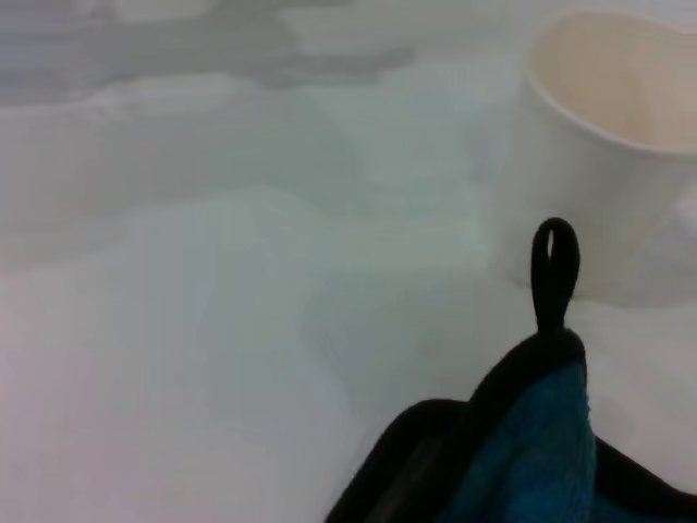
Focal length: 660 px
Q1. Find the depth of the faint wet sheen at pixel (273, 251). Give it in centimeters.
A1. 26.3 cm

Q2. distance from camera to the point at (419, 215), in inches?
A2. 11.0 in

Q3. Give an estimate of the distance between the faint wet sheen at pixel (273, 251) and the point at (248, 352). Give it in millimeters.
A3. 46 mm

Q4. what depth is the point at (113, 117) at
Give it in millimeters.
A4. 292 mm

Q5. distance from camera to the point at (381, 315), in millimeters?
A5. 250 mm

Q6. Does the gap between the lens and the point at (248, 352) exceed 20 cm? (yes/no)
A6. Yes

